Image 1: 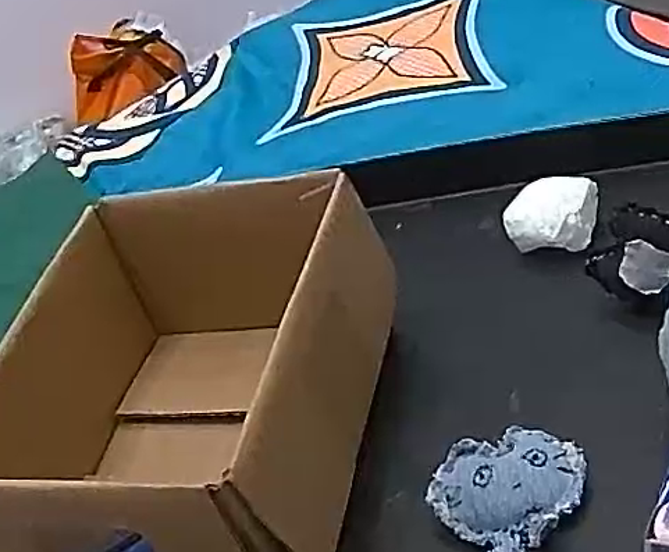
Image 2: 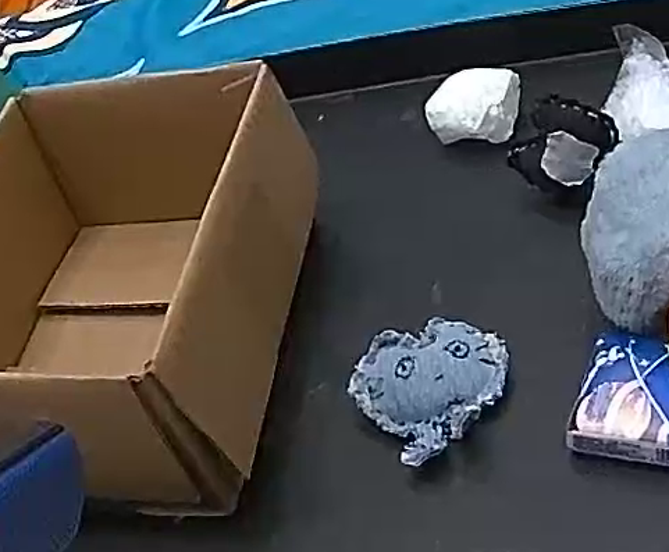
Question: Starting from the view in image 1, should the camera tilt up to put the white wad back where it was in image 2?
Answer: no

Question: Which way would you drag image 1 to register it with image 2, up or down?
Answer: up

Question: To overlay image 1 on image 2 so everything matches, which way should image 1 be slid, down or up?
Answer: up

